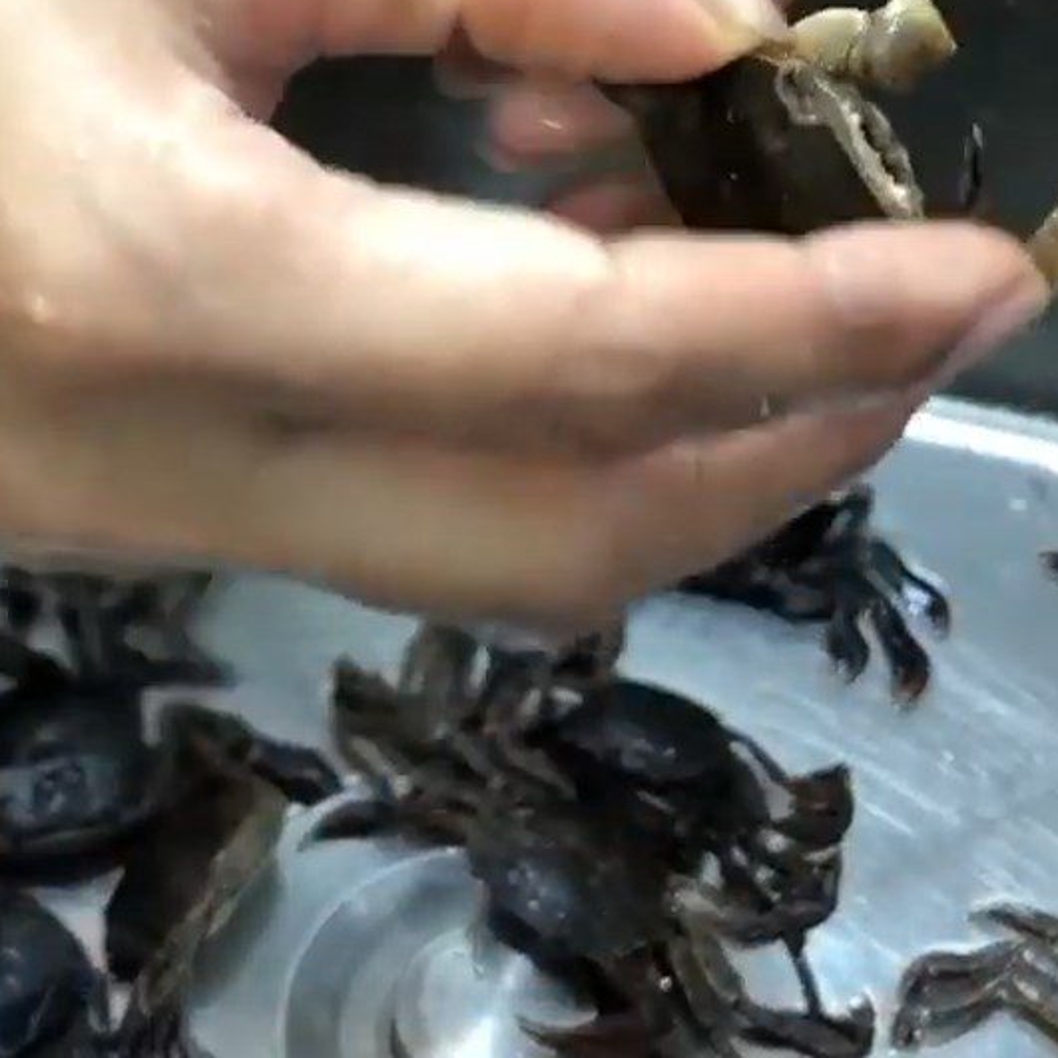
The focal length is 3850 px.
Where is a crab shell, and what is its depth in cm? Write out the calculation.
Position in the image: (774, 148)
Opposite edges: (606, 92), (917, 184)
Span in the image = sqrt((917 - 606)**2 + (184 - 92)**2) = 324 px
Actual span ~ 3.0 cm
Depth = focal length * actual span / span in the image = 3850 * 3.0 / 324 = 35.6 cm
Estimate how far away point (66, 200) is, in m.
0.315
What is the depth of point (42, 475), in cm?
33.2
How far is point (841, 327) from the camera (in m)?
0.318
